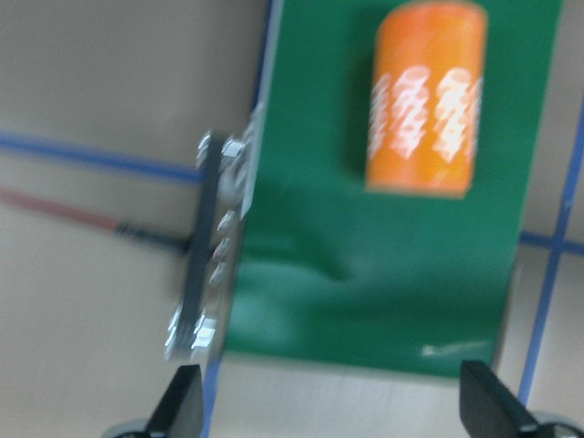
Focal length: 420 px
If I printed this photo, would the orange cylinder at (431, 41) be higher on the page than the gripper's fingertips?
Yes
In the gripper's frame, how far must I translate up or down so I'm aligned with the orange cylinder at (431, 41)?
Up by 13.7 cm
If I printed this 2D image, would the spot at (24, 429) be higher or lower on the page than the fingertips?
Lower
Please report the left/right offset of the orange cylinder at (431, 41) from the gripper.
Right by 5.2 cm
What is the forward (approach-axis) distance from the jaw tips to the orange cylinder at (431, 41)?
~5.6 cm
